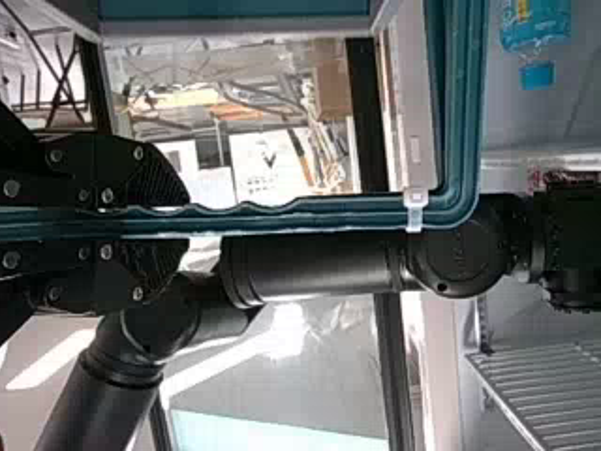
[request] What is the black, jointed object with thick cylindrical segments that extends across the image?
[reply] It is a robotic arm.
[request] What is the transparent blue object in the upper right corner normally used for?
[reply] It is a bottle, which is normally used for holding liquid.
[request] Need depth of the point at x=79, y=401 from the camera. (Unit: mm)
[reply] 314
[request] Would you say the point at x=305, y=186 or the point at x=395, y=247 is farther from the camera?
[reply] point at x=305, y=186
[request] In this picture, how far from the camera is the spot @ x=292, y=217? (Unit: mm)
[reply] 150
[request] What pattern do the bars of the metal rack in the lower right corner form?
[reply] The bars form a pattern of parallel lines.
[request] Camera-to-point at x=211, y=196 range? (Unit: mm)
[reply] 1402
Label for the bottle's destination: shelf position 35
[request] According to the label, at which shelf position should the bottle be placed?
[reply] The bottle should be placed at shelf position 35.
